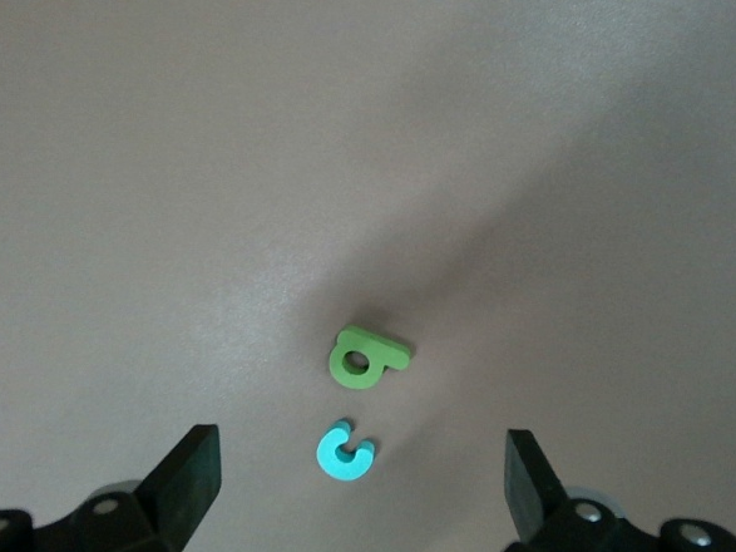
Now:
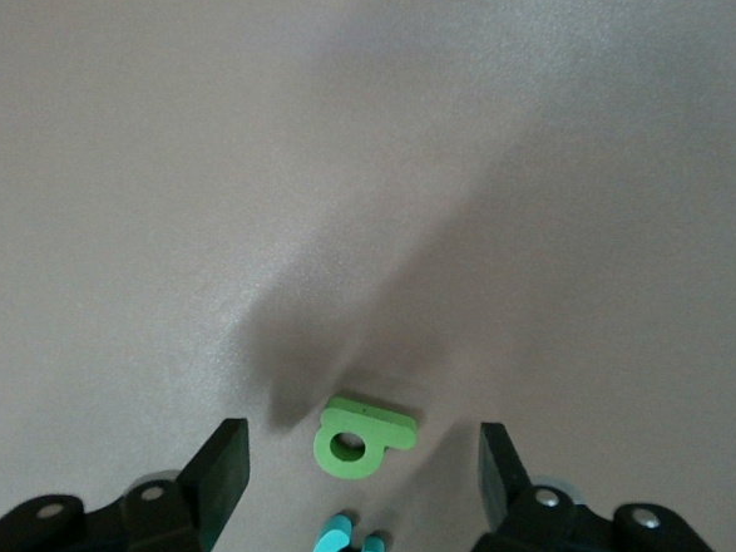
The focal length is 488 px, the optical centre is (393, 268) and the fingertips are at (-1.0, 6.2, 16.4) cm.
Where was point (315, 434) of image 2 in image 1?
[331, 351]
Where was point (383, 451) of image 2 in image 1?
[382, 368]
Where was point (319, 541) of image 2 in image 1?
[323, 438]
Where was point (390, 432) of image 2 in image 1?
[389, 354]
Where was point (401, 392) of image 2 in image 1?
[402, 325]
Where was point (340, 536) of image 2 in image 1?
[341, 434]
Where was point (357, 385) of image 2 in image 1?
[368, 317]
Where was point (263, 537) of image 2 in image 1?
[280, 432]
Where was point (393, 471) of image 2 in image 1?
[389, 385]
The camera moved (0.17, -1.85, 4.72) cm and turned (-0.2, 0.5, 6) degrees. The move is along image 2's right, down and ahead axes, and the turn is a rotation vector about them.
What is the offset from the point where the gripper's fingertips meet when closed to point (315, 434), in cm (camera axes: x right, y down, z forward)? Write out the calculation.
In image 1: (331, 351)
Lens distortion: small
Corrected for the turn = (331, 351) rotated by (0.2, -0.5, -6) degrees = (336, 356)
Disparity in y = 356 - 434 = -78 px
Pixels from centre = 356 - 268 = 88 px
Depth = (focal length * move down - pixels from centre * move ahead) / disparity = (488 * (-1.85) - 88 * 4.72) / (-78) = (-902.8 - 415.36) / (-78) = -1318.16 / (-78) = 16.9 cm
Right of the camera = (x - centre x) * depth / focal length = (315 - 393) * 16.9 / 488 = -2.7 cm
Down from the camera = (y - centre y) * depth / focal length = (434 - 268) * 16.9 / 488 = 5.7 cm
From the fingertips = (right, down, depth) - fingertips = (-2.7, 5.7, 16.9) - (-1.0, 6.2, 16.4) = (-1.7, -0.5, 0.5) cm
Would the fingertips close on that exact spot? maybe
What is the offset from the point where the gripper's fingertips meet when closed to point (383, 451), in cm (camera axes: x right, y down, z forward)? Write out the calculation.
In image 1: (382, 368)
Lens distortion: small
Corrected for the turn = (382, 368) rotated by (0.2, -0.5, -6) degrees = (388, 367)
Disparity in y = 367 - 451 = -84 px
Pixels from centre = 367 - 268 = 99 px
Depth = (focal length * move down - pixels from centre * move ahead) / disparity = (488 * (-1.85) - 99 * 4.72) / (-84) = (-902.8 - 467.28) / (-84) = -1370.08 / (-84) = 16.3 cm
Right of the camera = (x - centre x) * depth / focal length = (383 - 393) * 16.3 / 488 = -0.3 cm
Down from the camera = (y - centre y) * depth / focal length = (451 - 268) * 16.3 / 488 = 6.1 cm
From the fingertips = (right, down, depth) - fingertips = (-0.3, 6.1, 16.3) - (-1.0, 6.2, 16.4) = (0.7, -0.1, -0.1) cm
Would the fingertips close on that exact spot? yes
